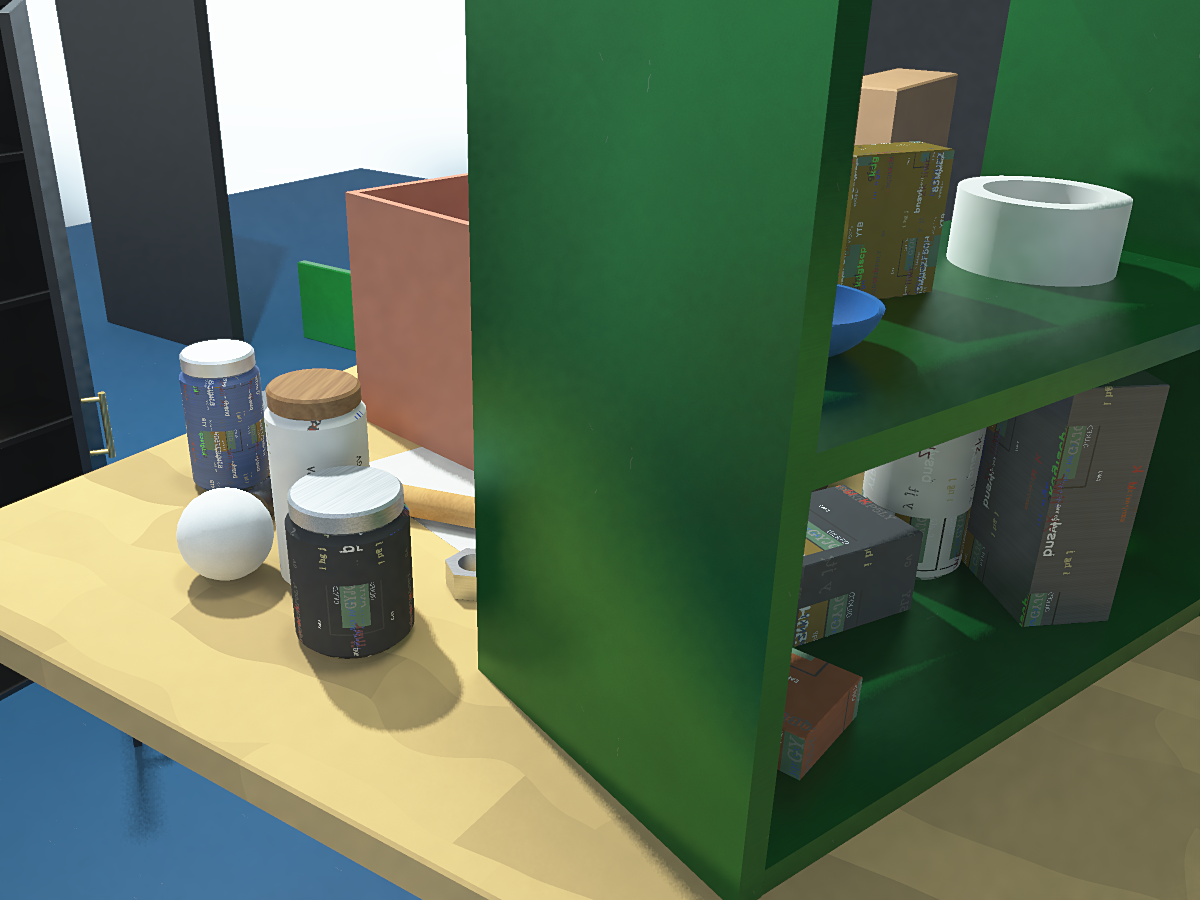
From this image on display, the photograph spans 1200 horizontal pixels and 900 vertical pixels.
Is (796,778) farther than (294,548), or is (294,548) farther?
(294,548)

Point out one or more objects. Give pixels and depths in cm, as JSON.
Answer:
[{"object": "box", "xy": [894, 218], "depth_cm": 62.5}, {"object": "ball", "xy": [225, 534], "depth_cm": 76.0}]

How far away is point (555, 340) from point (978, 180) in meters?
0.36

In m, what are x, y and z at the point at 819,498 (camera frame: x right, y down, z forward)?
(0.155, 0.034, 0.772)

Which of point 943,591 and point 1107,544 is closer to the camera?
point 1107,544

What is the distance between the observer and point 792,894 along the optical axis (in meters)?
0.55

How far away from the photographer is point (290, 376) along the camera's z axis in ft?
2.49

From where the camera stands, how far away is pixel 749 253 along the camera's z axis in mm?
423

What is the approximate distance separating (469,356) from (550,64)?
0.45 meters

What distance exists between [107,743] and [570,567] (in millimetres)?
1691

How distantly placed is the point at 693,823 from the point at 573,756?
4.15 inches

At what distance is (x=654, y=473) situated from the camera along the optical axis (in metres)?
0.51

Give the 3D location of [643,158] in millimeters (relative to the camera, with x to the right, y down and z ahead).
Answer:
(18, -123, 461)

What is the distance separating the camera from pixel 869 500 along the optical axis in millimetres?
772

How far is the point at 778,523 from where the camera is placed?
446 mm

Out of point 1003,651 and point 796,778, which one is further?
point 1003,651

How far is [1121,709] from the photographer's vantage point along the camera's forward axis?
2.265 ft

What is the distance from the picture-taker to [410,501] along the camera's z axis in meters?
0.88
